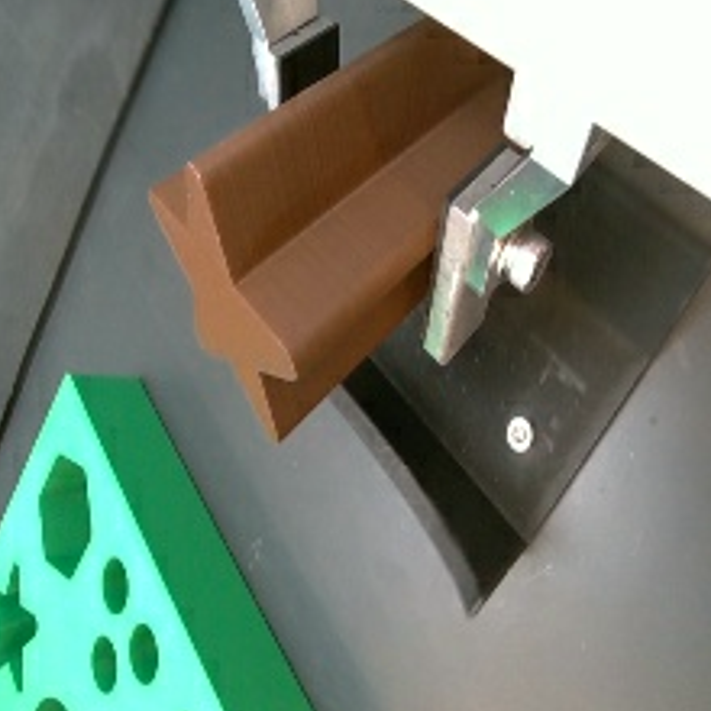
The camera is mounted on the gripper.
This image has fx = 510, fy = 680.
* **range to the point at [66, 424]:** 284 millimetres.
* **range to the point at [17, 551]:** 301 millimetres.
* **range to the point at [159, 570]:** 244 millimetres.
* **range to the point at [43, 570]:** 287 millimetres.
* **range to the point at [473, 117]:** 141 millimetres.
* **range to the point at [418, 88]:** 133 millimetres.
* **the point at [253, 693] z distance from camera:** 235 millimetres.
